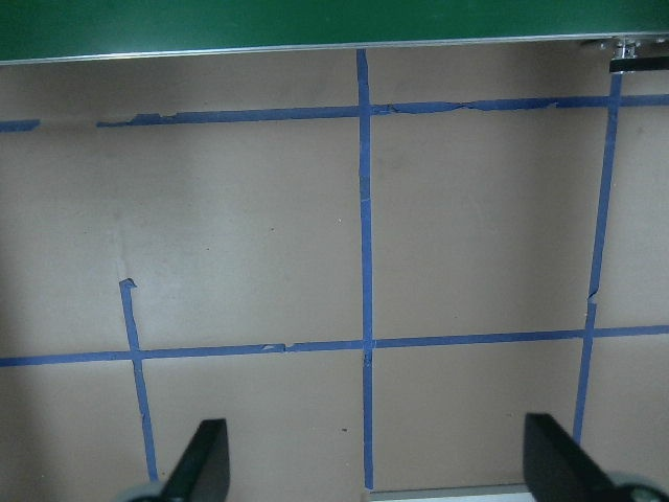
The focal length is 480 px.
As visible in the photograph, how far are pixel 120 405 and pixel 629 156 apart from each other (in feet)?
1.937

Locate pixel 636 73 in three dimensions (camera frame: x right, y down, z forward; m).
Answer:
(0.282, -0.168, 0.457)

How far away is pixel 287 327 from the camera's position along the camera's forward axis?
0.511m

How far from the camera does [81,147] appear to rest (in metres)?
0.458

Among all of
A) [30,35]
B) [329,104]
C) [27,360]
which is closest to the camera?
[30,35]

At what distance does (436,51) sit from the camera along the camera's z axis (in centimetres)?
44.7

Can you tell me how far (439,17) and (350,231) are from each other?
208 millimetres

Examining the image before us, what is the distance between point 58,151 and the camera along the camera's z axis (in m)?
0.458

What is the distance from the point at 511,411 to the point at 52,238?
0.521 m

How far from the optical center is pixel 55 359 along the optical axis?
512mm

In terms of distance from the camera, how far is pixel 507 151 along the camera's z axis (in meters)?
0.472

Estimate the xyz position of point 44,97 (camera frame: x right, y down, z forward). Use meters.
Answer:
(-0.272, -0.141, 0.445)

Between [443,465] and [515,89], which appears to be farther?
[443,465]

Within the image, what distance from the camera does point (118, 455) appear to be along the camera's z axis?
1.786ft

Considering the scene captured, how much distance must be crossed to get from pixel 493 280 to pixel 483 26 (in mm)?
249

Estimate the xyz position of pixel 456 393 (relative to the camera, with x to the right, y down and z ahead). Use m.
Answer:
(0.131, 0.160, 0.538)

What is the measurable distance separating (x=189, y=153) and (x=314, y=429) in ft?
1.069

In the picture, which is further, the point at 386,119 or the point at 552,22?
the point at 386,119

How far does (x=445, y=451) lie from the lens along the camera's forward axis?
556 mm

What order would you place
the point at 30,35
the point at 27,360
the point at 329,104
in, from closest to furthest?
the point at 30,35 < the point at 329,104 < the point at 27,360

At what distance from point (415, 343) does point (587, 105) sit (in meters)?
0.292

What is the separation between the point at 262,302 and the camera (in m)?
0.503

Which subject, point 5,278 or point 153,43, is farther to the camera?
point 5,278
